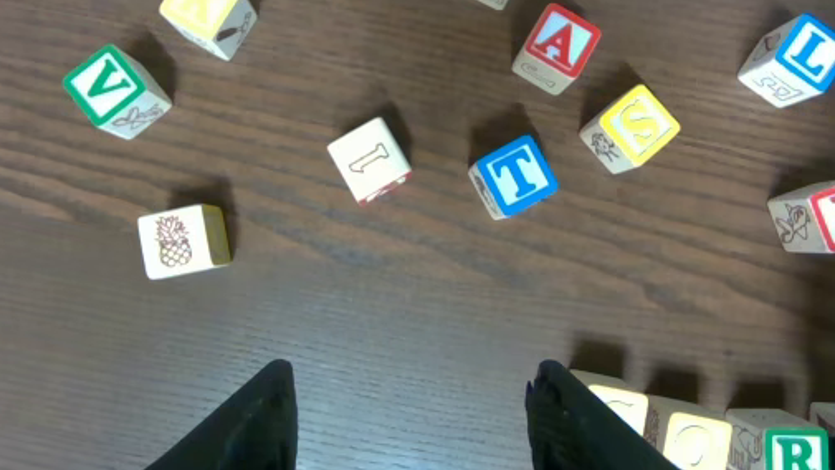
<question>In a top-to-bottom list of what's in the photo, would the yellow block at <200, 0> be placed after the pineapple block at <182, 232>?</question>
<answer>No.</answer>
<question>If the gripper is at the image centre, which way, left or right, must it move in the image to reach the pineapple block at <182, 232>?</question>
<answer>Left.</answer>
<question>Which side of the gripper, from the camera's view, would a correct description put the pineapple block at <182, 232> on, left or right?</question>
<answer>Left.</answer>
